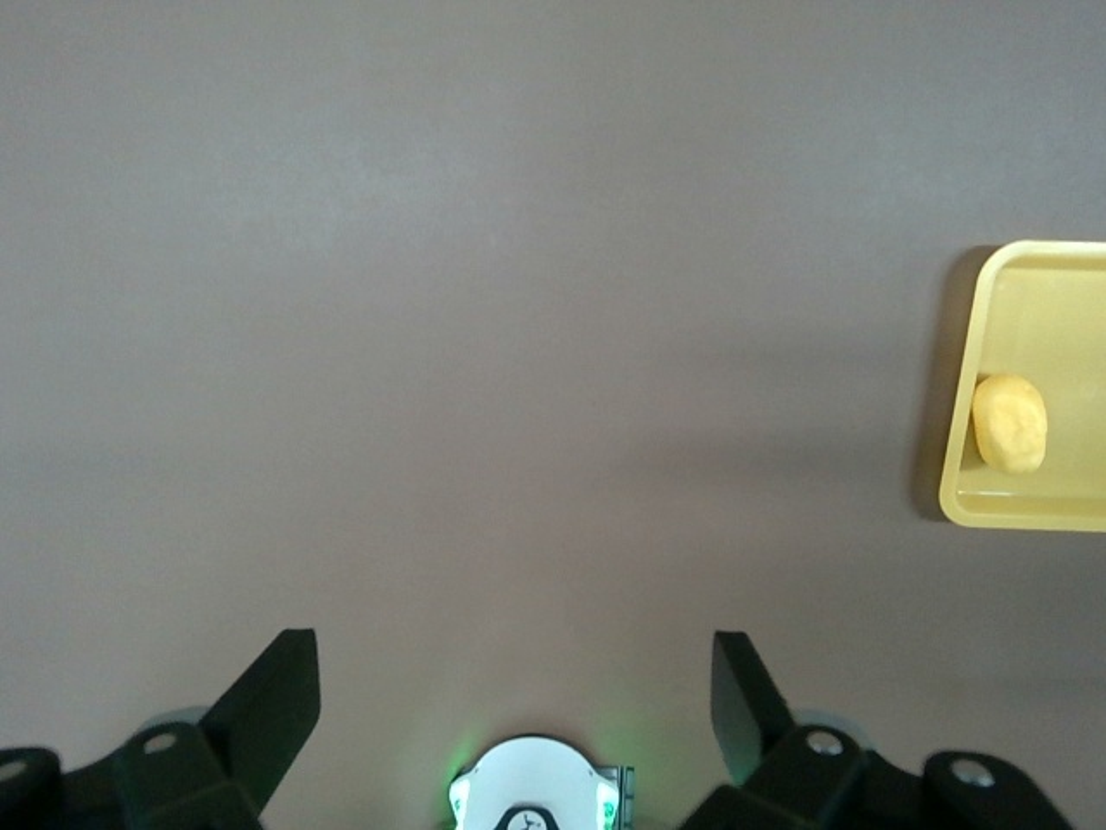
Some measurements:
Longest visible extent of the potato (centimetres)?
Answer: about 8.9 centimetres
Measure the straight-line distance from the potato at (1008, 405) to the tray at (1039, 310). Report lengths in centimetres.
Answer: about 8.9 centimetres
